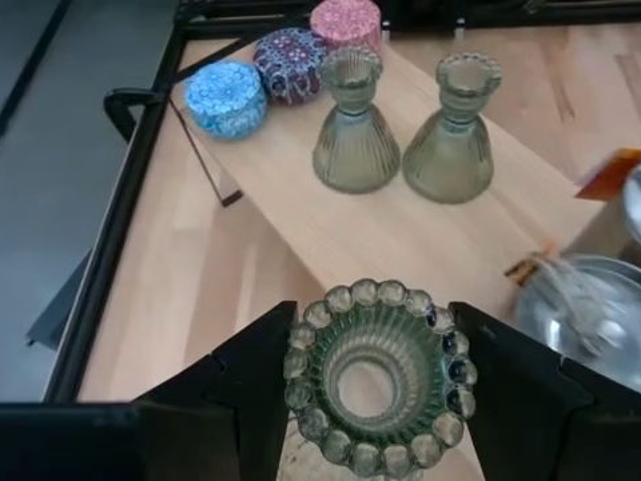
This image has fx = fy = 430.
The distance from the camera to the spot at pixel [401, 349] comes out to 9.2 centimeters.
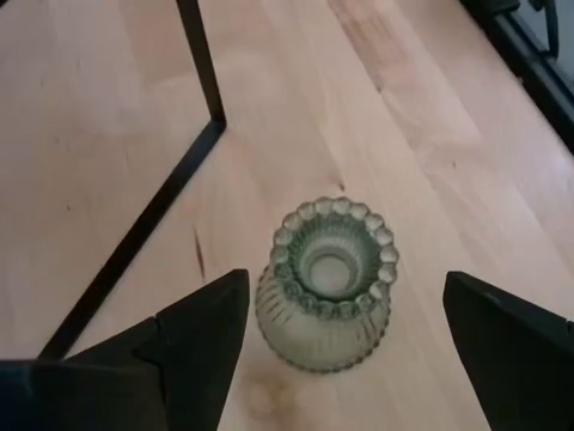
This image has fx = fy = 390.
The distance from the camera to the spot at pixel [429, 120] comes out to 24.0 centimeters.
